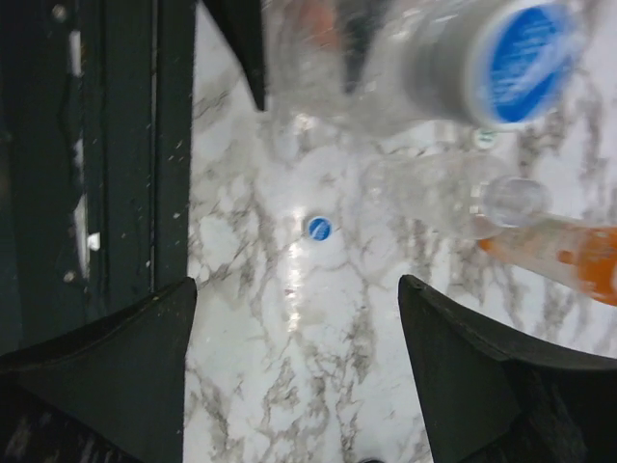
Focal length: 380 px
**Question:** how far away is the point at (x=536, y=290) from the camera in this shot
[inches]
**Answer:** It's about 19.1 inches away.

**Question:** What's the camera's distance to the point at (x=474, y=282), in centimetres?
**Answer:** Depth: 46.5 centimetres.

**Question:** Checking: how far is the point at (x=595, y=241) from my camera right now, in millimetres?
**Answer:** I'd estimate 299 millimetres.

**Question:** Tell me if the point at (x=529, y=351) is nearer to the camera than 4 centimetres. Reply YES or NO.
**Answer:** NO.

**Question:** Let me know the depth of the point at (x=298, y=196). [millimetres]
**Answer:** 402 millimetres, roughly.

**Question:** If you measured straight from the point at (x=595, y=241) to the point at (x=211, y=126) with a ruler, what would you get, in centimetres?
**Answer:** About 35.2 centimetres.

